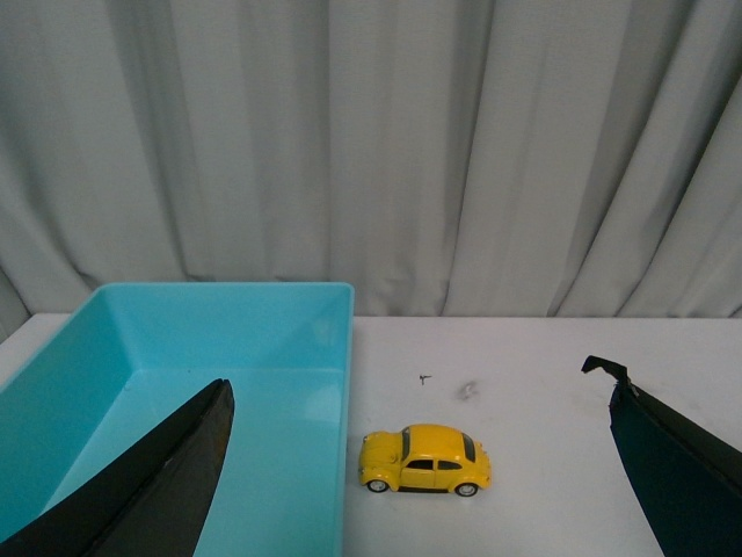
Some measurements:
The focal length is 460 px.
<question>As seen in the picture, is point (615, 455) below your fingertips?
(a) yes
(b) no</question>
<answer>(a) yes</answer>
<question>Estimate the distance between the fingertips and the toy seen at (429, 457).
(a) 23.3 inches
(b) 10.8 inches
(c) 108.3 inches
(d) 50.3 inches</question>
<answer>(b) 10.8 inches</answer>
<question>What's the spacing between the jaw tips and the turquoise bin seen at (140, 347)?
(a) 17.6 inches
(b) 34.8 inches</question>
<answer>(a) 17.6 inches</answer>
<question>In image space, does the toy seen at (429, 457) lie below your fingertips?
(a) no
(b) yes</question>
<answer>(b) yes</answer>
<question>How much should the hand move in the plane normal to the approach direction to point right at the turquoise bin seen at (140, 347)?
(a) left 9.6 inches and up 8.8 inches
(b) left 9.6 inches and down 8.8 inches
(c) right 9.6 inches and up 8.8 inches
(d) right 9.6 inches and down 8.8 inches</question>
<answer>(b) left 9.6 inches and down 8.8 inches</answer>
